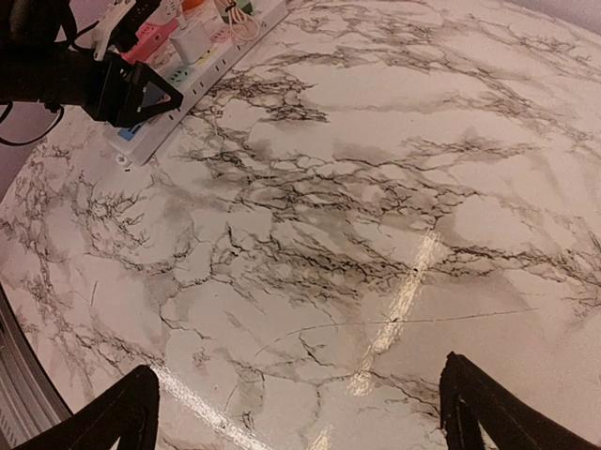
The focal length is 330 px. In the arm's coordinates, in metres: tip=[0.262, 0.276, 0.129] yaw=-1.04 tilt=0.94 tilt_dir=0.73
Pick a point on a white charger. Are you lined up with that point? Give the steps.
White charger: at (191, 39)
Going straight down, the gripper lands at: (342, 378)
Error right in the picture ~ -0.143 m
Error up in the picture ~ 0.355 m
Picture right, in the arm's axes = (cos(yaw), sin(yaw)) = (cos(-1.04), sin(-1.04)) = (0.506, -0.862)
Picture up, in the arm's axes = (-sin(yaw), cos(yaw)) = (0.862, 0.506)
Move = error right * picture right + error up * picture up = -0.143 * (0.506, -0.862) + 0.355 * (0.862, 0.506) = (0.234, 0.303) m
Target = tip + move = (0.262, 0.276) + (0.234, 0.303) = (0.496, 0.579) m
Distance to move = sqrt(0.234**2 + 0.303**2) = 0.383 m
Lined up (within 0.02 m)? 0.383 >= 0.02, so no
